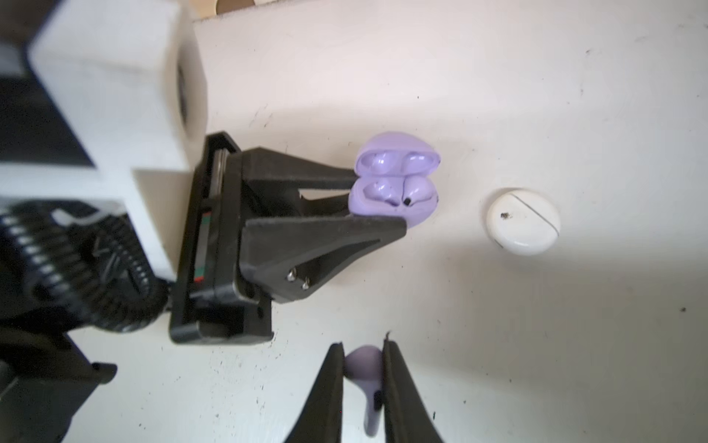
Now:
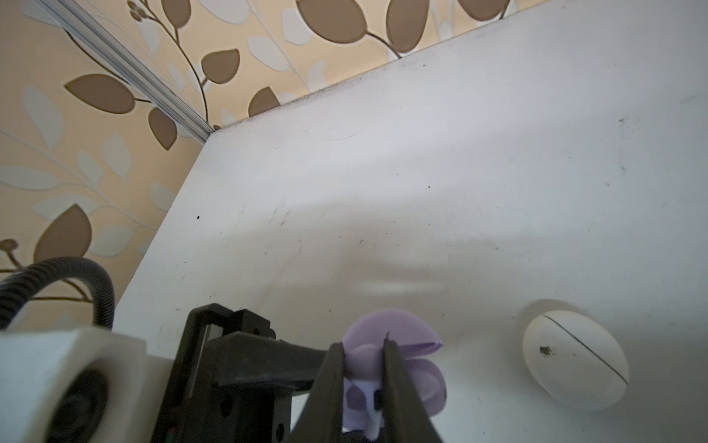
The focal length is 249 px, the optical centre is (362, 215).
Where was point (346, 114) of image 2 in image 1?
[336, 22]
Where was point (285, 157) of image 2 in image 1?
[266, 60]
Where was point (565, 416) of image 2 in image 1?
[511, 265]
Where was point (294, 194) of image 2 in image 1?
[278, 97]
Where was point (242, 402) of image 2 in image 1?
[263, 217]
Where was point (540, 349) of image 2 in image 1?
[501, 214]
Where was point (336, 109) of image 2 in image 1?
[324, 15]
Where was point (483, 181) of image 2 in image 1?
[468, 94]
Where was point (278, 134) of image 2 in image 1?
[256, 36]
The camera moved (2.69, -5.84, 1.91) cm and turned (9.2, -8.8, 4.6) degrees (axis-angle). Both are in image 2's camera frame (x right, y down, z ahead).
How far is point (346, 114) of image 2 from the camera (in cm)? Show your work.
Same point in image 1: (336, 22)
Lens distortion: small, but non-square pixels can throw off triangulation
Depth: about 40.3 cm
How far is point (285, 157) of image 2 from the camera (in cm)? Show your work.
Same point in image 1: (266, 60)
Lens distortion: small, but non-square pixels can throw off triangulation
Depth: about 41.7 cm
